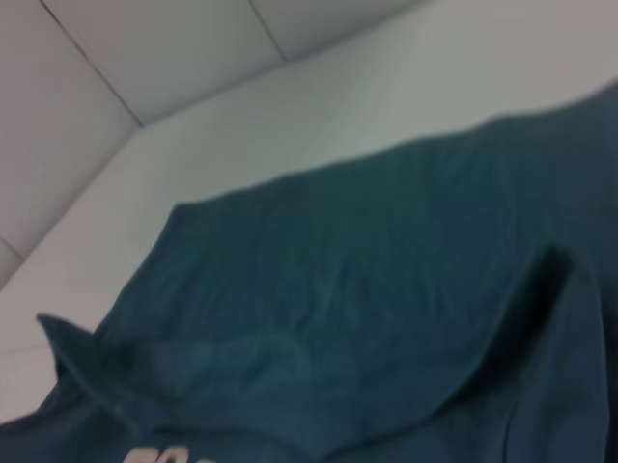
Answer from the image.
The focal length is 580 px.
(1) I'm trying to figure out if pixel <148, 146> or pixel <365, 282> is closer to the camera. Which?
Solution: pixel <365, 282>
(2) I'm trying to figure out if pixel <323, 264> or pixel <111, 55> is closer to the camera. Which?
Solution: pixel <323, 264>
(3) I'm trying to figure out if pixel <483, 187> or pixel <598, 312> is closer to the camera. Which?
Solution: pixel <598, 312>
